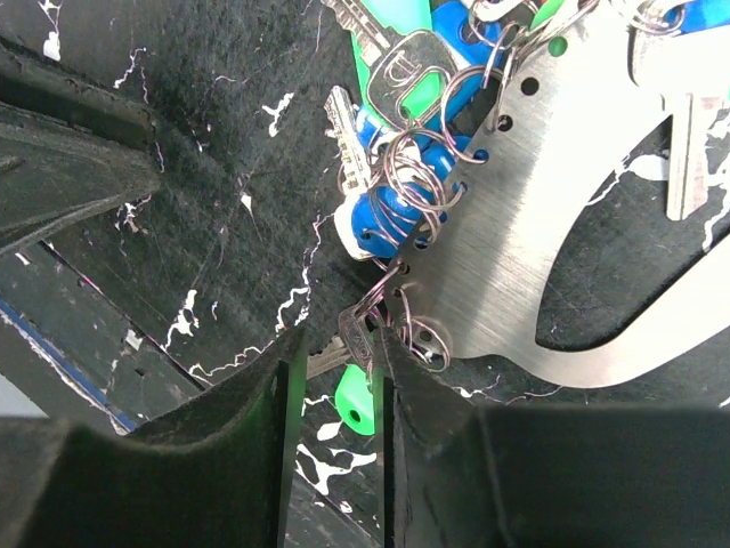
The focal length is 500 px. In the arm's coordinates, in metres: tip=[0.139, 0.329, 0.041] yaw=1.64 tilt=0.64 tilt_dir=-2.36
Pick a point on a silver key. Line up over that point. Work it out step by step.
Silver key: at (356, 183)
Where the gripper would land: (369, 305)
Offset right in the picture ≈ -0.004 m
Offset up in the picture ≈ 0.042 m
Picture right, in the arm's axes = (cos(yaw), sin(yaw)) = (cos(1.64), sin(1.64)) = (-0.069, 0.998)
Picture up, in the arm's axes = (-sin(yaw), cos(yaw)) = (-0.998, -0.069)
Move = offset right * picture right + offset up * picture up = -0.004 * (-0.069, 0.998) + 0.042 * (-0.998, -0.069) = (-0.042, -0.007) m
Target = tip + move = (0.139, 0.329) + (-0.042, -0.007) = (0.097, 0.322) m
Distance to move = sqrt((-0.042)^2 + (-0.007)^2) = 0.043 m
Lined up to begin with (within 0.02 m)? 0.043 >= 0.02, so no
